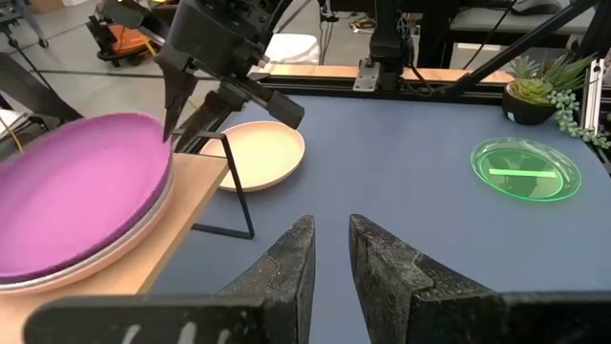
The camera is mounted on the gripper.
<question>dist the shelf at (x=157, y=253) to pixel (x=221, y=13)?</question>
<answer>21.8 cm</answer>
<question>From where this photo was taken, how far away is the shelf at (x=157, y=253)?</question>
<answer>28.2 cm</answer>
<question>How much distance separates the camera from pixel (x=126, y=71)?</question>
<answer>346.4 cm</answer>
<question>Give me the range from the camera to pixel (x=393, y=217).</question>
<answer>47.1 cm</answer>
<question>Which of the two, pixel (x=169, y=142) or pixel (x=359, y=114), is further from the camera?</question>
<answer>pixel (x=359, y=114)</answer>
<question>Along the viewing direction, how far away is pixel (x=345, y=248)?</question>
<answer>43.7 cm</answer>
